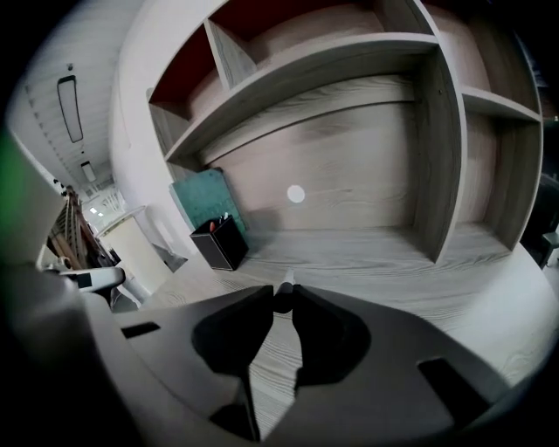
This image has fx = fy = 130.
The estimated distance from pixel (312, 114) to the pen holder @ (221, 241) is 33.8cm.
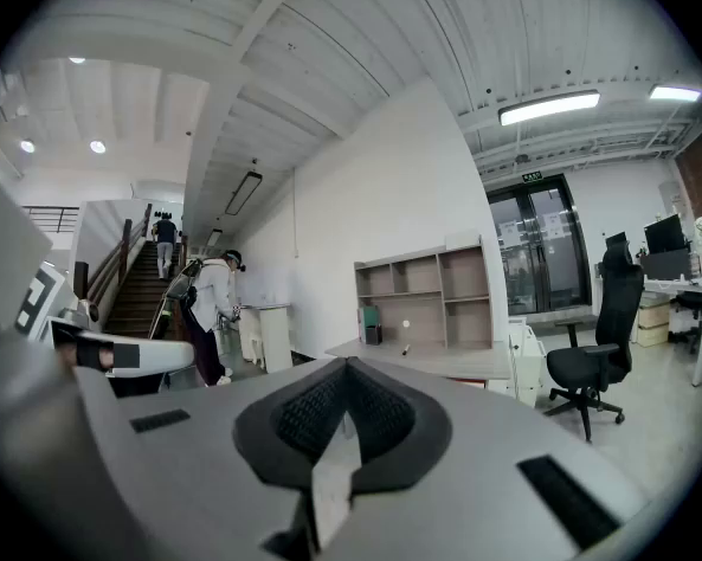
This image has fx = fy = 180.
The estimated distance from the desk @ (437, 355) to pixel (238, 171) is 310.1cm.
